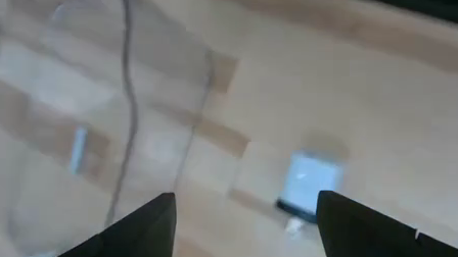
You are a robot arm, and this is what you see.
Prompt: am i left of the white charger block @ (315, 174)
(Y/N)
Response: Y

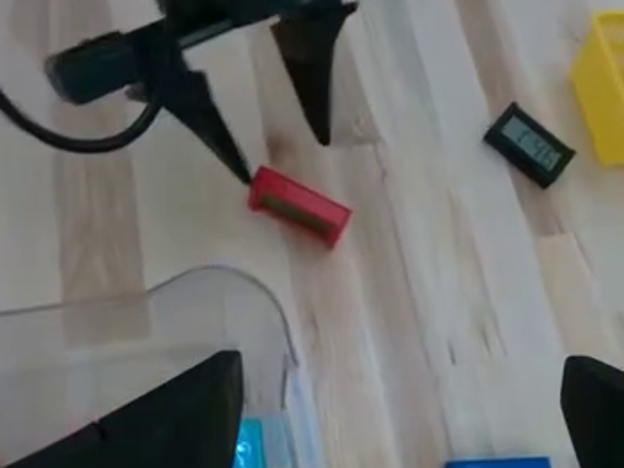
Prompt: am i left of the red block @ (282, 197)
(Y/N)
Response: N

